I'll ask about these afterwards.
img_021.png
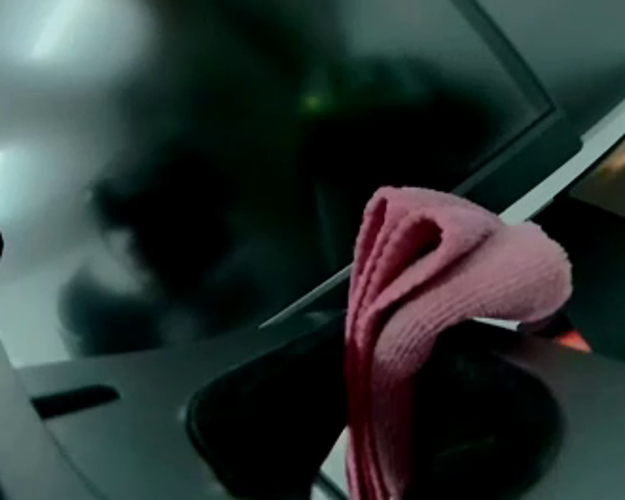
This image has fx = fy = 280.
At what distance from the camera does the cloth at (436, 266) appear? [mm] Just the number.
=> 72
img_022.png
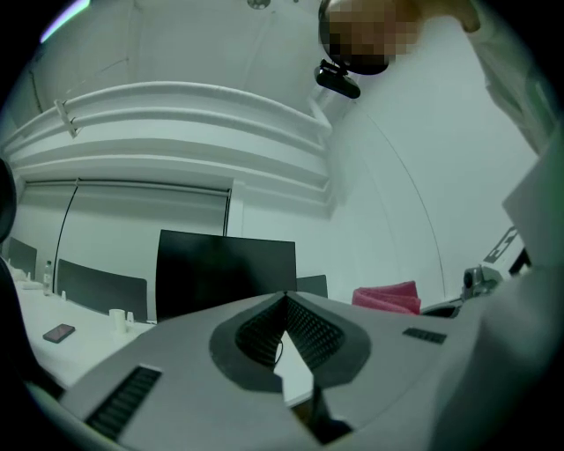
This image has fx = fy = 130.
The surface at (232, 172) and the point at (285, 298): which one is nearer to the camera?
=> point at (285, 298)
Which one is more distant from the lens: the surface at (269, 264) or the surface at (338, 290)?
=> surface at (338, 290)
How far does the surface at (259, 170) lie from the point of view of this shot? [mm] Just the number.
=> 1171
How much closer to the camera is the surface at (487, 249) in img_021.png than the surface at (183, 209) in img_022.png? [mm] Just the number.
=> 883
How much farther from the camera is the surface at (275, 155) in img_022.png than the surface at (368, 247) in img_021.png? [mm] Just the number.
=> 1056
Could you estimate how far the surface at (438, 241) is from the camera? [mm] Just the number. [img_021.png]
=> 76
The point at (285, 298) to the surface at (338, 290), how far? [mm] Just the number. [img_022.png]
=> 1301
